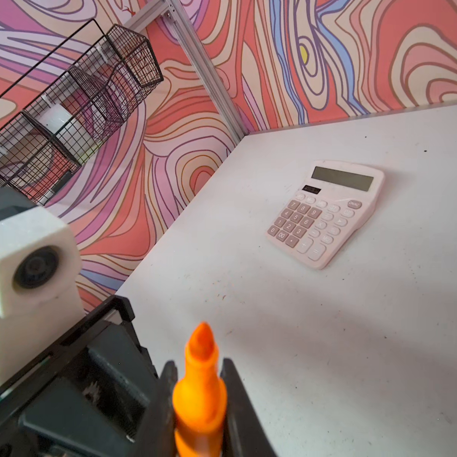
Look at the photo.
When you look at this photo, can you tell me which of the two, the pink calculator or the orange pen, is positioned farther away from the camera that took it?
The pink calculator.
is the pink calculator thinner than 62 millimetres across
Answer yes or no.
No.
